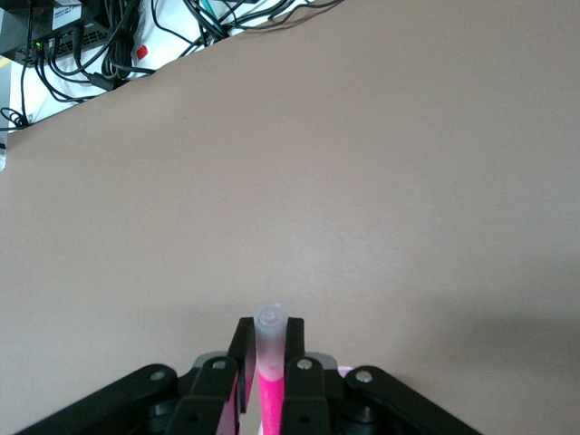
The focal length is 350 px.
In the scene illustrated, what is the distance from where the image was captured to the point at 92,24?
1.757ft

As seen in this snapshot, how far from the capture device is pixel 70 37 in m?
0.577

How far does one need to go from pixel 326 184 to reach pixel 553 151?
0.201 m

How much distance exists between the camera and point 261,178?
0.412 meters

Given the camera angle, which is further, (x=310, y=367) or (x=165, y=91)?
(x=165, y=91)

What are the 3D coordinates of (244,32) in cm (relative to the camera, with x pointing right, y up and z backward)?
(-6.2, 24.2, -44.5)

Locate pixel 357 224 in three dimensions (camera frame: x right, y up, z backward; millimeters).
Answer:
(66, -3, -357)

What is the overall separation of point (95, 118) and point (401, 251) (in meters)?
0.514

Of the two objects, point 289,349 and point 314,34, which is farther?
point 314,34

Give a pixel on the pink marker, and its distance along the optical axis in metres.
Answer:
(270, 399), 0.167 metres

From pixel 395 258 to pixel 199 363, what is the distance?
248 mm

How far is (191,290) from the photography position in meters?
0.439

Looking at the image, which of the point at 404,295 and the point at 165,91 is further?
the point at 165,91

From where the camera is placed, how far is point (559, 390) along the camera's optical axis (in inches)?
10.75

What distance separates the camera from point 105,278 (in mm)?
509

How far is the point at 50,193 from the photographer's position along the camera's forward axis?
0.590 meters

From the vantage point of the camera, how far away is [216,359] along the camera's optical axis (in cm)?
12.1

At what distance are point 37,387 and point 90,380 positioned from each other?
0.402 ft
